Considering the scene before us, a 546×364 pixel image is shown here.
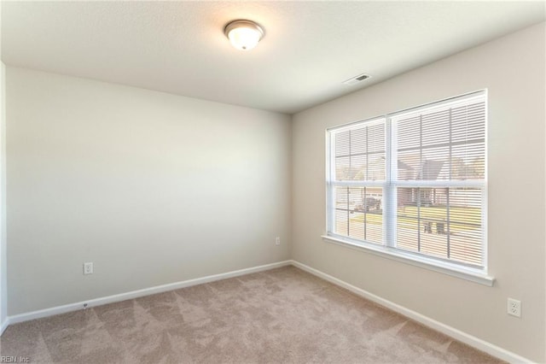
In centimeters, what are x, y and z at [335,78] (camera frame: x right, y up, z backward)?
(67, 111, -281)

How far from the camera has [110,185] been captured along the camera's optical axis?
2973mm

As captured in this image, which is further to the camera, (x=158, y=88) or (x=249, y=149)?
(x=249, y=149)

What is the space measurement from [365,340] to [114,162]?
10.3ft

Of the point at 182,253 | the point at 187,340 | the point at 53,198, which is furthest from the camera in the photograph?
the point at 182,253

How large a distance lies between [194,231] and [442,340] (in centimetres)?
288

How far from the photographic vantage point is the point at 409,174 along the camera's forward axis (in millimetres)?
2729

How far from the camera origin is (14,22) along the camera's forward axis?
1853mm

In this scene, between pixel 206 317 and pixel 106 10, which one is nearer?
pixel 106 10

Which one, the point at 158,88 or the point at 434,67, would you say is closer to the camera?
the point at 434,67

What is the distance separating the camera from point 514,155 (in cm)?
196

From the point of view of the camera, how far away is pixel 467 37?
6.63ft

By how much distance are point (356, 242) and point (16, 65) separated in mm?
4045

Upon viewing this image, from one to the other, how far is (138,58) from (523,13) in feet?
9.69

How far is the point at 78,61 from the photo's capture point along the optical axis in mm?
2447

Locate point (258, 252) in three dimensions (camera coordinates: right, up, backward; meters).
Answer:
(-0.23, -1.08, -4.03)

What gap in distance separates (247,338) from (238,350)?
0.55ft

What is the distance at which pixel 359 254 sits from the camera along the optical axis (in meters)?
3.18

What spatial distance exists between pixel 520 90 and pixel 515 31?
44cm

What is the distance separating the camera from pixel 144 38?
2049 millimetres

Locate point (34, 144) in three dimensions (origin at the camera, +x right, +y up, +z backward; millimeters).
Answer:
(-2379, 370, -2619)

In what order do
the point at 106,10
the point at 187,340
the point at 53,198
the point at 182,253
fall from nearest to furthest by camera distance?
the point at 106,10, the point at 187,340, the point at 53,198, the point at 182,253

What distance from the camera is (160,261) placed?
3.27 metres
